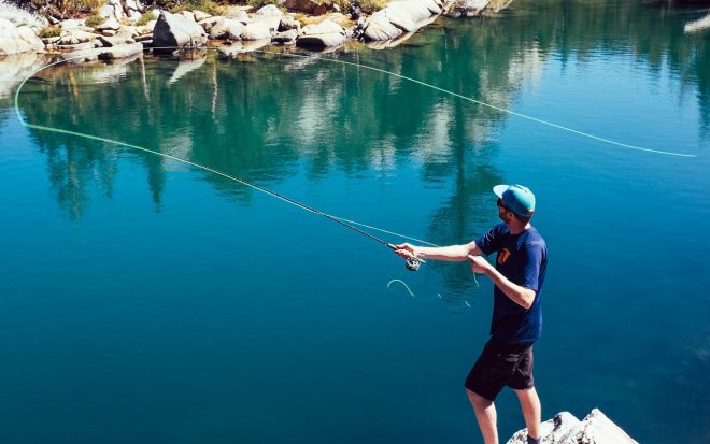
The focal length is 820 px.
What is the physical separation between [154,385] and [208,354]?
38.0 inches

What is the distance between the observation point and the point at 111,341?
37.1 feet

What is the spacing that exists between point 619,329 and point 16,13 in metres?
31.1

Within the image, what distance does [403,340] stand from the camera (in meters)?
11.2

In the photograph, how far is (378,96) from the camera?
2500 centimetres

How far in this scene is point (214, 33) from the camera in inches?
1360

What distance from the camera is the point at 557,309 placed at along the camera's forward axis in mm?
11988

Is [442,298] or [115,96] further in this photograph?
[115,96]

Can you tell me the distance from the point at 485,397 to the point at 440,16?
1441 inches

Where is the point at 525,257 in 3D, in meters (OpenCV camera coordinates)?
(1.29, 0.27, 6.24)

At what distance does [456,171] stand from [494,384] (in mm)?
11646

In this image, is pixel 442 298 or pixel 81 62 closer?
pixel 442 298

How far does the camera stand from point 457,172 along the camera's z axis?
17799mm

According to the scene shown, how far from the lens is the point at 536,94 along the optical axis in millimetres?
24218

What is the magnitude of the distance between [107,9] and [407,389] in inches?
1204

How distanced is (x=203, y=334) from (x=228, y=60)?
20.7m

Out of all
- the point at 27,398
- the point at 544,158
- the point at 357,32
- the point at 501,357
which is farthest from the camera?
the point at 357,32

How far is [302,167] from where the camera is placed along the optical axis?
60.1 feet

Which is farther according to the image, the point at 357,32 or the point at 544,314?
the point at 357,32

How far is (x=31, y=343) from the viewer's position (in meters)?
11.3

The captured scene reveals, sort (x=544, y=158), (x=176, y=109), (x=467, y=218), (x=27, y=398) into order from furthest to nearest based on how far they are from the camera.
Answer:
(x=176, y=109) → (x=544, y=158) → (x=467, y=218) → (x=27, y=398)

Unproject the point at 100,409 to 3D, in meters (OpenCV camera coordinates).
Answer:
(-3.06, 2.25, 9.76)

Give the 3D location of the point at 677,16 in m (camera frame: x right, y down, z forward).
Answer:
(14.87, -9.48, 38.23)
